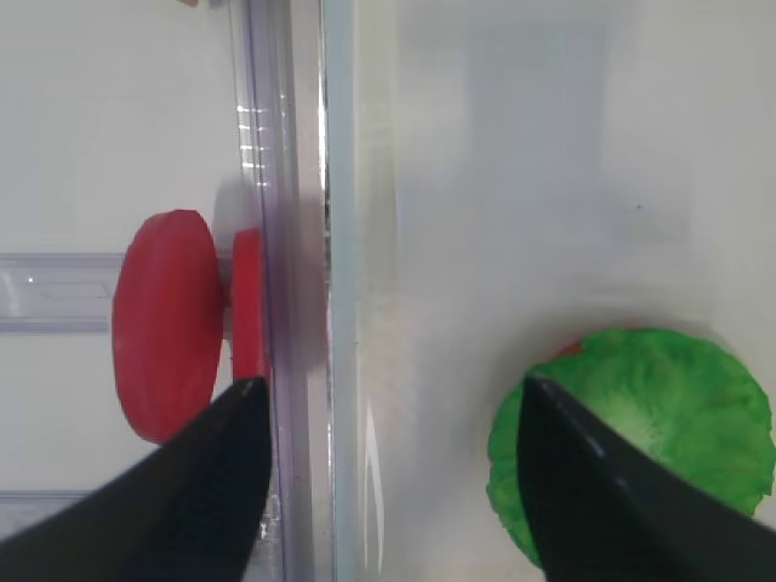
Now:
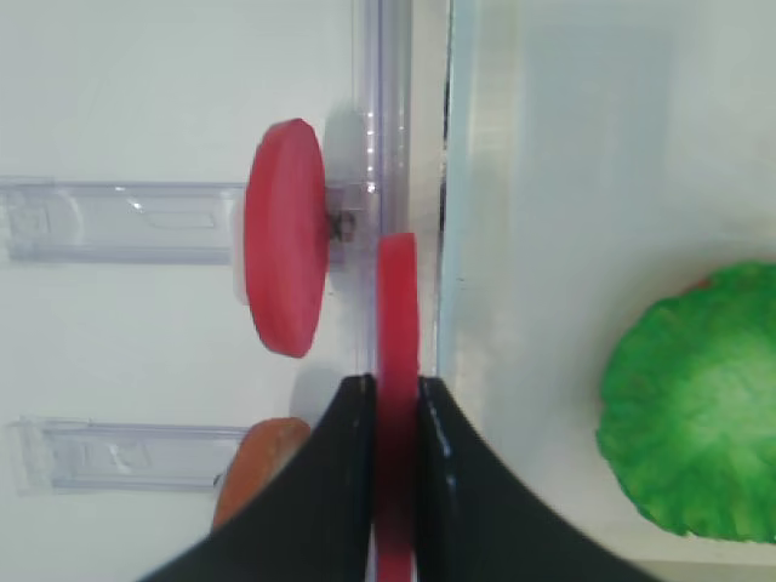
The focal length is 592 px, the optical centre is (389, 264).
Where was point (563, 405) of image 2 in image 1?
[457, 459]
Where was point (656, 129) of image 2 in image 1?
[528, 205]
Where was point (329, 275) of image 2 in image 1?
[225, 343]
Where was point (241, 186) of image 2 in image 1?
hidden
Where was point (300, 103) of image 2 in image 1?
[190, 178]
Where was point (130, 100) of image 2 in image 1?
[18, 174]
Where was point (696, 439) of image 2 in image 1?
hidden
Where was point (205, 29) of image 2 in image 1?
[92, 107]
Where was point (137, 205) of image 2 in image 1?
[31, 278]
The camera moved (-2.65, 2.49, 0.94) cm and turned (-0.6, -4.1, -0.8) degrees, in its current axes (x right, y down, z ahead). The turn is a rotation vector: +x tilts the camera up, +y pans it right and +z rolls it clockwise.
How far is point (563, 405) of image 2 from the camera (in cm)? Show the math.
Same point in image 1: (457, 459)
Lens distortion: small
Without the rotation = (457, 459) rotated by (0.6, 4.1, 0.8) degrees = (497, 455)
Shift in x = 497 - 563 = -66 px
Pixels from centre = 497 - 389 = 108 px
Depth = (focal length × move right - pixels from centre × move ahead) / shift = (592 × (-2.65) - 108 × 0.94) / (-66) = (-1568.8 - 101.52) / (-66) = -1670.32 / (-66) = 25.3 cm
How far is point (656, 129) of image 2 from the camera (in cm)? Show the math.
Same point in image 1: (528, 205)
Lens distortion: small
Without the rotation = (528, 205) rotated by (0.6, 4.1, 0.8) degrees = (575, 200)
Shift in x = 575 - 656 = -81 px
Pixels from centre = 575 - 389 = 186 px
Depth = (focal length × move right - pixels from centre × move ahead) / shift = (592 × (-2.65) - 186 × 0.94) / (-81) = (-1568.8 - 174.84) / (-81) = -1743.64 / (-81) = 21.5 cm
